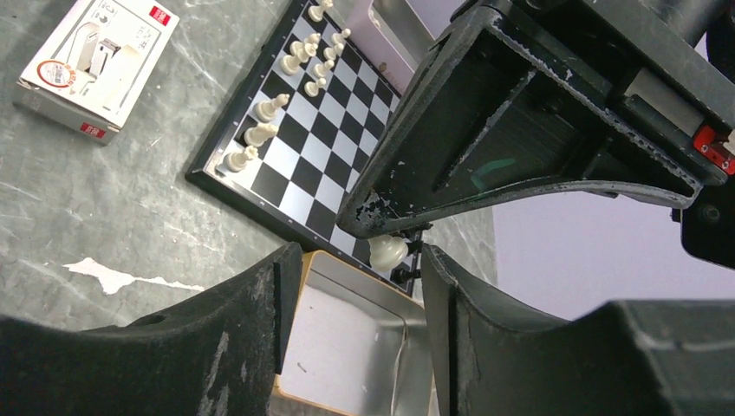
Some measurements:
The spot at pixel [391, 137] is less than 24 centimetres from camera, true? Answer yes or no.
yes
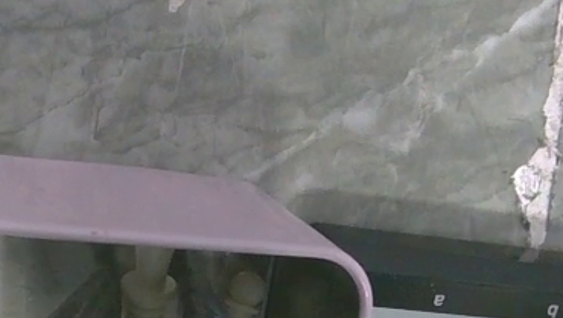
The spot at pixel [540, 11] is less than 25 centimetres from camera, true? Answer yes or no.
yes
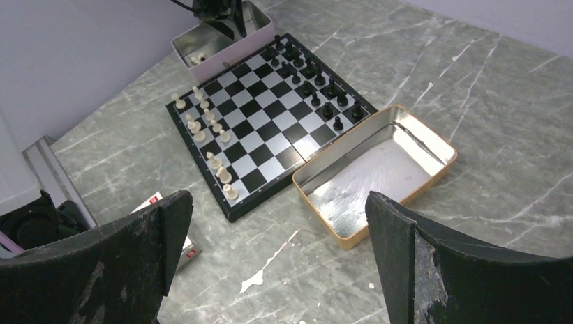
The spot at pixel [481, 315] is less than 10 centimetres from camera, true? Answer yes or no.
yes
